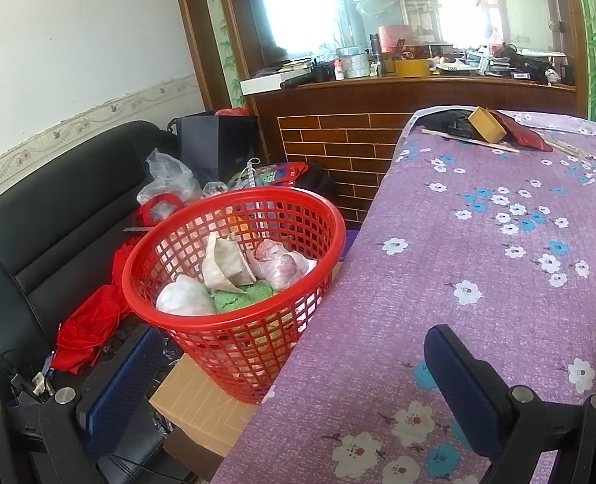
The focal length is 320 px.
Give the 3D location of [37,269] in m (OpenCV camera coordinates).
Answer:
(-0.781, 0.087, 0.704)

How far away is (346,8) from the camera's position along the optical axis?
934 millimetres

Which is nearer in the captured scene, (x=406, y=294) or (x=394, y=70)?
(x=406, y=294)

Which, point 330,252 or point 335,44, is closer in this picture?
point 330,252

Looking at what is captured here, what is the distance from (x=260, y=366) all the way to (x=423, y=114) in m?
0.561

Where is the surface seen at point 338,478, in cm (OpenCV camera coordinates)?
(2.0, 11.6, 12.2)

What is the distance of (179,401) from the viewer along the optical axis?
12.98 inches

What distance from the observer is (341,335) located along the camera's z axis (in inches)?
8.09

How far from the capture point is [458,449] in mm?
120

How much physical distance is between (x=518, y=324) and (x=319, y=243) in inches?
7.75

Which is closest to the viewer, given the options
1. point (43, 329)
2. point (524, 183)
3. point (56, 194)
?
point (524, 183)

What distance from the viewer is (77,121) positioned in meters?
0.979

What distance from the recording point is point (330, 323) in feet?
0.720

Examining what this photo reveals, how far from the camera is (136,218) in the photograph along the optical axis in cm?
96.1

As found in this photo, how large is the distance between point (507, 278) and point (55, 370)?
0.948 metres

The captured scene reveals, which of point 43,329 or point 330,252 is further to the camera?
point 43,329

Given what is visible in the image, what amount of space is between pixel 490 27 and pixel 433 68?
0.936ft

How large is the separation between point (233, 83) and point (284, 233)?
4.063 ft

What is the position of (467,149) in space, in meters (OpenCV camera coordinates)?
(0.287, -0.155, 0.459)

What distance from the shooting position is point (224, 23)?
110.3 cm

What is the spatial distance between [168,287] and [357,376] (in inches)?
7.27

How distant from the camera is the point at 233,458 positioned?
0.470 feet

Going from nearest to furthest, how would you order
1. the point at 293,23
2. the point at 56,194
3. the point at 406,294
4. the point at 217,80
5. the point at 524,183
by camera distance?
the point at 406,294 → the point at 524,183 → the point at 56,194 → the point at 293,23 → the point at 217,80
